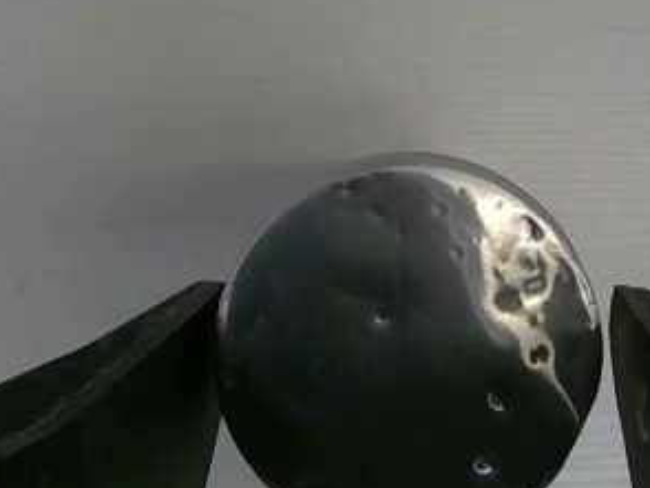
lens-to-round silver metal lid at column 412, row 343 distance: 12.6 cm
pixel column 34, row 288 to the round silver metal lid at column 412, row 343 straight line: 19.2 cm
pixel column 626, row 49 range from camera: 26.3 cm
z offset pixel column 648, row 5 from pixel column 443, row 193: 13.7 cm
pixel column 34, row 288 camera depth: 28.8 cm
pixel column 261, row 266 depth value: 12.9 cm
measured distance pixel column 626, row 49 to pixel column 578, row 43: 1.6 cm
